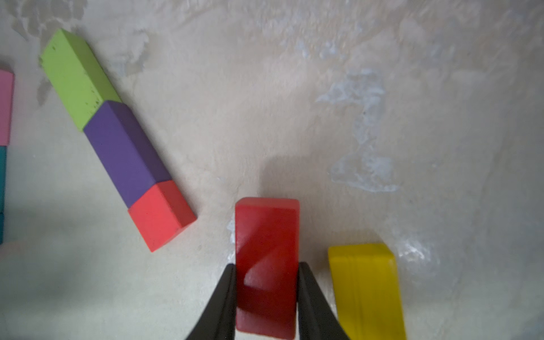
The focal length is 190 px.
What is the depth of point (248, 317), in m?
0.090
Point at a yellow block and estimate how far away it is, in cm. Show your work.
Location: (363, 266)
Opposite edges: (335, 297), (399, 289)
Apparent size = sqrt((399 - 335)^2 + (297 - 289)^2) = 64 px
Actual size ≈ 2.9 cm
Depth = focal length * actual size / apparent size = 190 * 2.9 / 64 = 8.6 cm
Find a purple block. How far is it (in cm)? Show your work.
Location: (116, 135)
Opposite edges: (98, 108), (148, 189)
Apparent size = sqrt((148 - 98)^2 + (189 - 108)^2) = 95 px
Actual size ≈ 6.0 cm
Depth = focal length * actual size / apparent size = 190 * 6.0 / 95 = 12.0 cm
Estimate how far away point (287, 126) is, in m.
0.108
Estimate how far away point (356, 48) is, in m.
0.097
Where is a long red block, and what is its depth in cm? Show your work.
Location: (267, 217)
Opposite edges: (236, 267), (297, 269)
Apparent size = sqrt((297 - 236)^2 + (269 - 267)^2) = 61 px
Actual size ≈ 2.9 cm
Depth = focal length * actual size / apparent size = 190 * 2.9 / 61 = 9.0 cm
